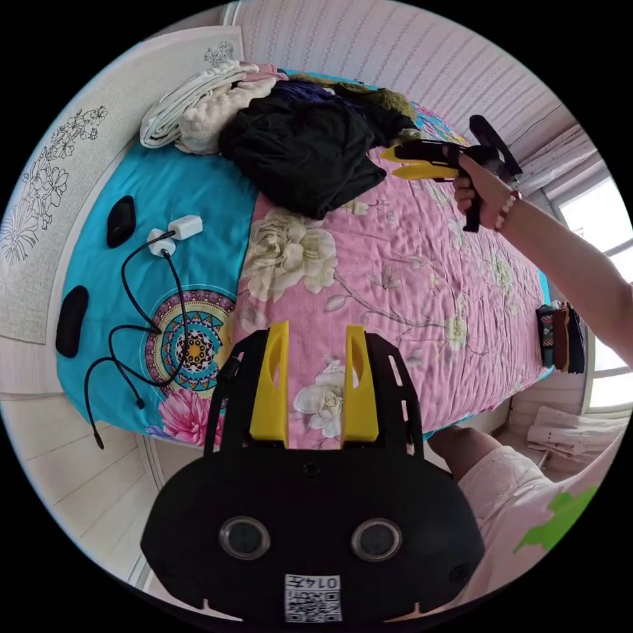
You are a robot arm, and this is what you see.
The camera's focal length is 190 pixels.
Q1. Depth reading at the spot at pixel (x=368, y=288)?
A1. 37.2 cm

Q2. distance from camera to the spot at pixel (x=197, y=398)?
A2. 27.8 cm

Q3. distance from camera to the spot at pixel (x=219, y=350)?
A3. 29.8 cm

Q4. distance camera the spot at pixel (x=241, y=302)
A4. 31.1 cm

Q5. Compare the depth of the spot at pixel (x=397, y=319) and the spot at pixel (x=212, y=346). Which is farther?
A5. The spot at pixel (x=397, y=319)

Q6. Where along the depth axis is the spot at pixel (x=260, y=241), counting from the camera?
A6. 34.7 cm

